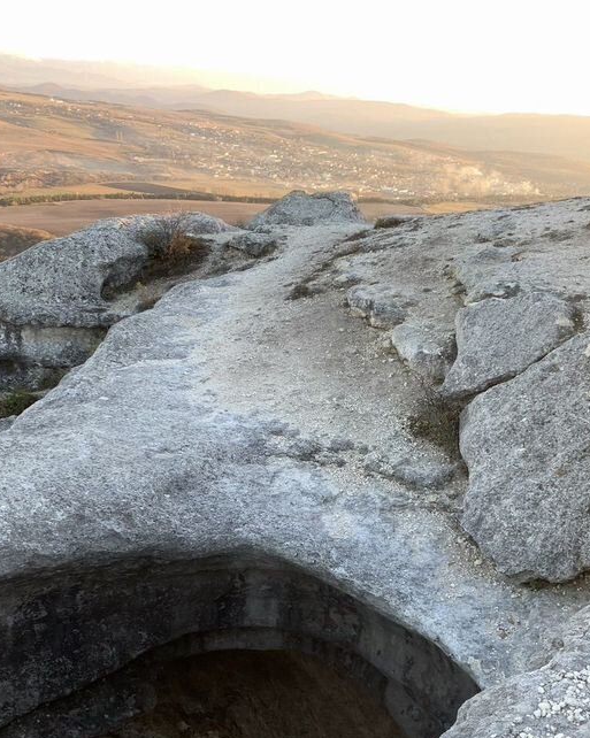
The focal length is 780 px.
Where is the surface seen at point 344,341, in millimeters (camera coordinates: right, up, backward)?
(903, 487, -14491)

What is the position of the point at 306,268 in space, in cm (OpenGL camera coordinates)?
(27, 244, -1936)

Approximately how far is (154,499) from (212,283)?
10072mm

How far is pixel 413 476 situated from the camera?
10417 mm

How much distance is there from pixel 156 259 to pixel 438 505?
14.2 meters

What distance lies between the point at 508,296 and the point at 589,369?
124 inches

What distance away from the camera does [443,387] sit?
11777mm

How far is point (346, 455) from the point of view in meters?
11.0

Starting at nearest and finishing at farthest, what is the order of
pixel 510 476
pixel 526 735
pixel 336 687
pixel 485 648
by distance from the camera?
1. pixel 526 735
2. pixel 485 648
3. pixel 510 476
4. pixel 336 687

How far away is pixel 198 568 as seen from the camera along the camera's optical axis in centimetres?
1032

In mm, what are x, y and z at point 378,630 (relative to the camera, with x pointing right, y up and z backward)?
(1087, -3382, -9968)

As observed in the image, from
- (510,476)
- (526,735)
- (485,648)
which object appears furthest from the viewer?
(510,476)

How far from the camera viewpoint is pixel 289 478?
411 inches

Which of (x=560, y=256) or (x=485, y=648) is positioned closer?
(x=485, y=648)

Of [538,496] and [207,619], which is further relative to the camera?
[207,619]

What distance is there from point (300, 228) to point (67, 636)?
679 inches

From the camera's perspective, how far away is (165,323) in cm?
1630

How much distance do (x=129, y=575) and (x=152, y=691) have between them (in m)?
2.56

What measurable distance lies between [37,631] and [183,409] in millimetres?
3914

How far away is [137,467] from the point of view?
1029 centimetres

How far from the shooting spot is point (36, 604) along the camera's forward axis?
991 centimetres

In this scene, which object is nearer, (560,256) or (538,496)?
(538,496)

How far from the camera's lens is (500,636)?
8072 millimetres
